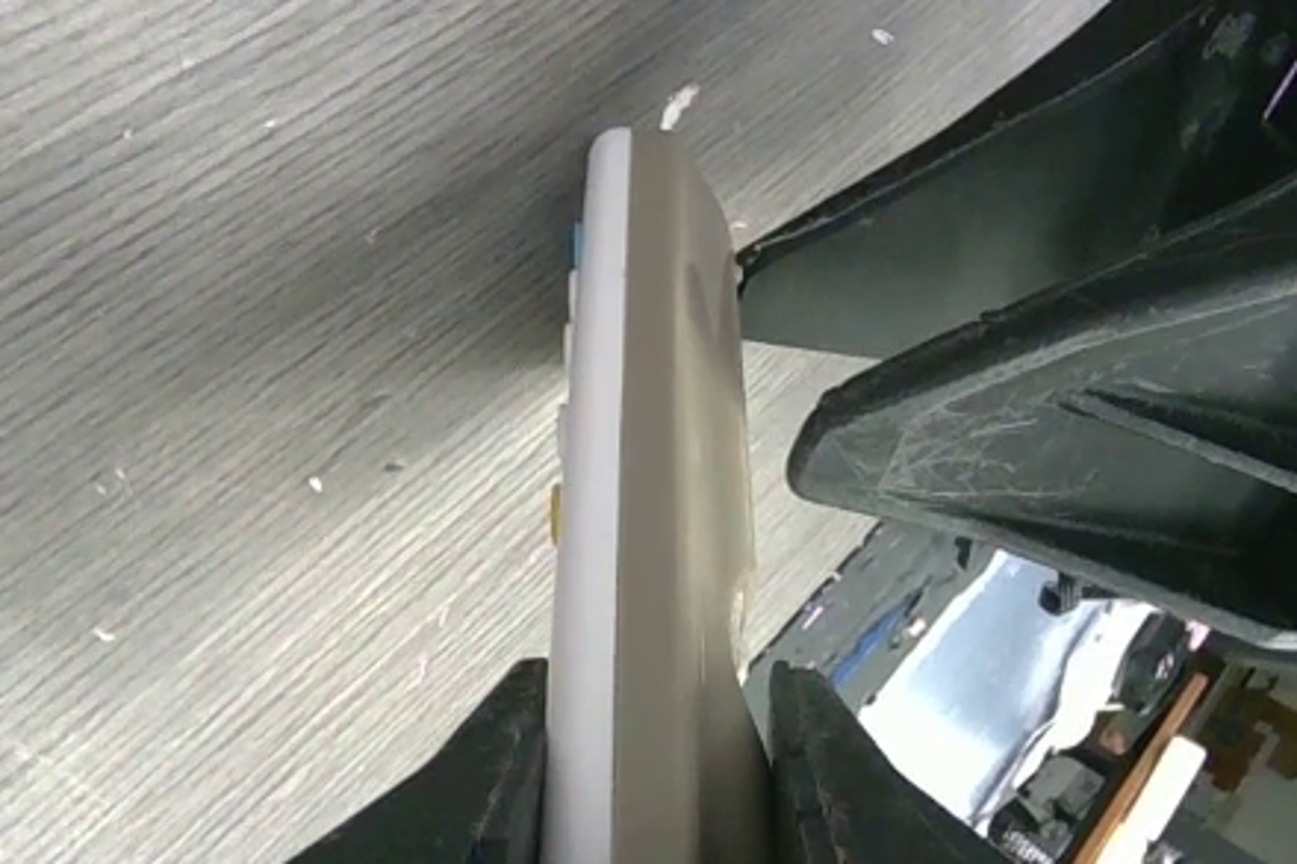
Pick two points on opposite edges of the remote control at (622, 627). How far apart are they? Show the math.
Actual size ≈ 1.8 cm
Endpoints: (555, 625), (741, 631)
Size in pixels = √((741 − 555)² + (631 − 625)²) = 186 px
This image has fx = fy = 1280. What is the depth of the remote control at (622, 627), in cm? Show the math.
Depth = focal length × actual size ÷ size in pixels = 1280 × 1.8 ÷ 186 = 12.4 cm
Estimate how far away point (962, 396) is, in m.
0.161
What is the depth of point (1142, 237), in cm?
20.4
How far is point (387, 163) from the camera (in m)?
0.161
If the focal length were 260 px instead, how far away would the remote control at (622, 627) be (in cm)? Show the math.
Depth = focal length × actual size ÷ size in pixels = 260 × 1.8 ÷ 186 = 2.5 cm
